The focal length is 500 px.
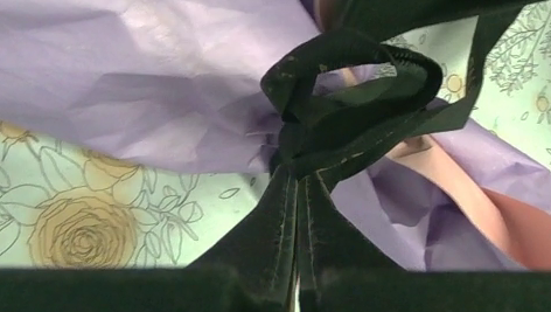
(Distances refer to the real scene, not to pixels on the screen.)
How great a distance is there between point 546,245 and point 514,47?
0.411 ft

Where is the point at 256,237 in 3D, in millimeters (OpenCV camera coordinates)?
(-3, 15, 93)

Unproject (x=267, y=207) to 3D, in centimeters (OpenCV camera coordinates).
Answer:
(-0.1, 1.1, 11.0)

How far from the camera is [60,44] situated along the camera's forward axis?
0.467 feet

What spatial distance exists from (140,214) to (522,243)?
0.150 metres

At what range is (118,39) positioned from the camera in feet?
0.467

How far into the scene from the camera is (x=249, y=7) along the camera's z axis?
0.522 ft

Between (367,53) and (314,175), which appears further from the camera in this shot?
(314,175)

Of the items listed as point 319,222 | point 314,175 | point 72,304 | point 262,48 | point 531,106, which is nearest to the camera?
point 72,304

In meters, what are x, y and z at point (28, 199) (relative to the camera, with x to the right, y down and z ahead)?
(-0.094, 0.016, 0.200)

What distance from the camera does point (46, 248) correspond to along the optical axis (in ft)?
0.659

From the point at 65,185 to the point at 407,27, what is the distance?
143mm

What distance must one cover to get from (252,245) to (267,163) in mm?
110

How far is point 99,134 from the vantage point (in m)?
0.171

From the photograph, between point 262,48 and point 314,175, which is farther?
point 262,48

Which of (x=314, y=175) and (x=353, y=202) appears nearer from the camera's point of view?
(x=314, y=175)

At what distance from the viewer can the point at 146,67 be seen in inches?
5.83

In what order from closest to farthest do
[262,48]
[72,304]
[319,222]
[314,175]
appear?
1. [72,304]
2. [319,222]
3. [314,175]
4. [262,48]

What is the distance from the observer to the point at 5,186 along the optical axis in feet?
0.648

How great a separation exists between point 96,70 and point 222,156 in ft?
0.195

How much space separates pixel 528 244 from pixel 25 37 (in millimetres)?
184

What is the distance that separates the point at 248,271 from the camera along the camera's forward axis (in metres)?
0.077

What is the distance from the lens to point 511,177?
206 millimetres
